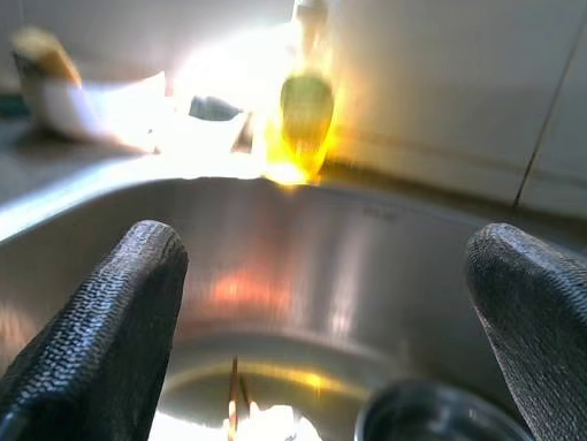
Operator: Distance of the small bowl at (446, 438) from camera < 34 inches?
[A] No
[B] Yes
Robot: [B]
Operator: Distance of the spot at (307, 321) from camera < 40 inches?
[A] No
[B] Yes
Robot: [B]
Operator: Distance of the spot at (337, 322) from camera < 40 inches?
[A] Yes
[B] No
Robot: [A]
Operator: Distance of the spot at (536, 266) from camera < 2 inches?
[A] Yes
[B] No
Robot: [B]
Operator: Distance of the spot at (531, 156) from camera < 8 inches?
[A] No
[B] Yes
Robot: [A]
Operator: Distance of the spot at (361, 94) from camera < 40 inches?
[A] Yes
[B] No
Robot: [A]
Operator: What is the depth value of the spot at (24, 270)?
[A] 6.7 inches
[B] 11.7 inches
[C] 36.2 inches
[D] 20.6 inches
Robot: [B]
